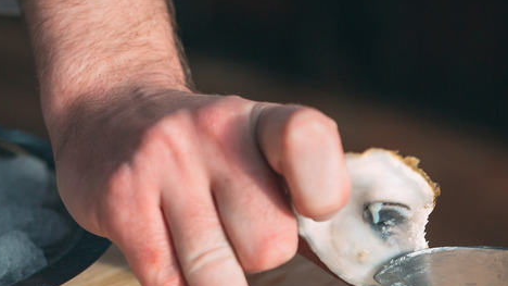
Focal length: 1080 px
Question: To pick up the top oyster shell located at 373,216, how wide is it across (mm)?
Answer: 54 mm

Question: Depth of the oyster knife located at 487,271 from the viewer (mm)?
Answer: 411 mm

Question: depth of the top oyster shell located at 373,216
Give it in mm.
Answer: 415 mm

